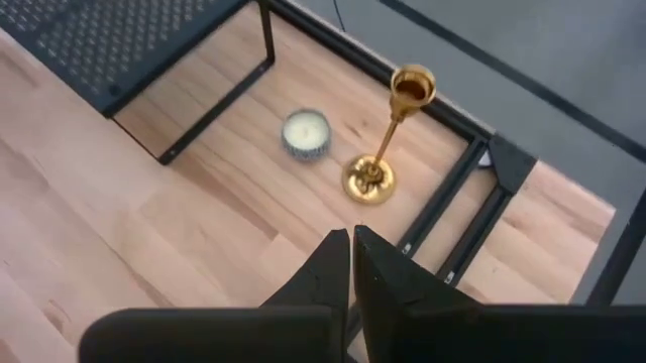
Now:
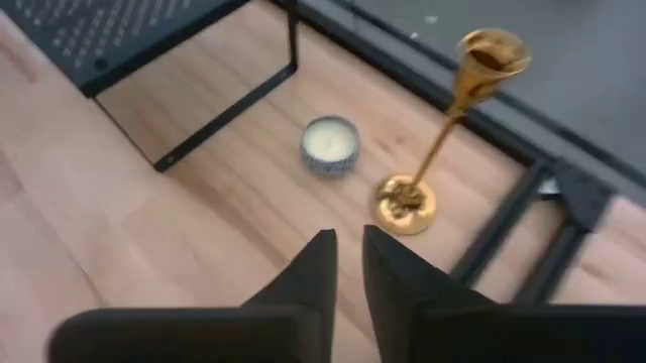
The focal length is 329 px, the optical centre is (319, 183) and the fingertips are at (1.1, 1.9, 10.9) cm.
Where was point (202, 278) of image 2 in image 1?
[213, 253]
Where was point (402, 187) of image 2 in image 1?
[366, 166]
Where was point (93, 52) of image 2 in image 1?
[105, 78]
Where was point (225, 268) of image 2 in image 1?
[232, 244]
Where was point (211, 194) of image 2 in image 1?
[212, 182]
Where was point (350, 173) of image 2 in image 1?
[324, 156]
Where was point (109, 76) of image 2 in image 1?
[123, 99]
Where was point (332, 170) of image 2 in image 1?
[309, 156]
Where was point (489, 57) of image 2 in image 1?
[415, 84]
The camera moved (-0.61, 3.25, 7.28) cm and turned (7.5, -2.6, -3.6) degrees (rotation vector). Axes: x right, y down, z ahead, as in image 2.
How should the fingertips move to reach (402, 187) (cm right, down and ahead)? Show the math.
Same point in image 1: (366, 166)
Lens distortion: small
Corrected for the turn = (366, 166) rotated by (-7.5, 2.6, 3.6) degrees = (381, 213)
Disparity in y = 213 - 187 = 26 px
Pixels from centre = 213 - 183 = 30 px
Depth = (focal length * move down - pixels from centre * move ahead) / disparity = (329 * 3.25 - 30 * 7.28) / 26 = (1069.25 - 218.4) / 26 = 850.85 / 26 = 32.7 cm
Right of the camera = (x - centre x) * depth / focal length = (402 - 319) * 32.7 / 329 = 8.2 cm
Down from the camera = (y - centre y) * depth / focal length = (187 - 183) * 32.7 / 329 = 0.4 cm
From the fingertips = (right, down, depth) - fingertips = (8.2, 0.4, 32.7) - (1.1, 1.9, 10.9) = (7.1, -1.5, 21.8) cm
Is that point where the fingertips would close? no
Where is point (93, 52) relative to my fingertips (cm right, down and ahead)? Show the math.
Same point in image 1: (105, 78)
Lens distortion: small
Corrected for the turn = (105, 78) rotated by (-7.5, 2.6, 3.6) degrees = (138, 114)
Disparity in y = 114 - 52 = 62 px
Pixels from centre = 114 - 183 = -69 px
Depth = (focal length * move down - pixels from centre * move ahead) / disparity = (329 * 3.25 - (-69) * 7.28) / 62 = (1069.25 - (-502.32)) / 62 = 1571.57 / 62 = 25.3 cm
Right of the camera ~ -17.6 cm
Down from the camera ~ -10.2 cm
From the fingertips = (right, down, depth) - fingertips = (-17.6, -10.2, 25.3) - (1.1, 1.9, 10.9) = (-18.7, -12.1, 14.4) cm
Is that point where the fingertips would close? no
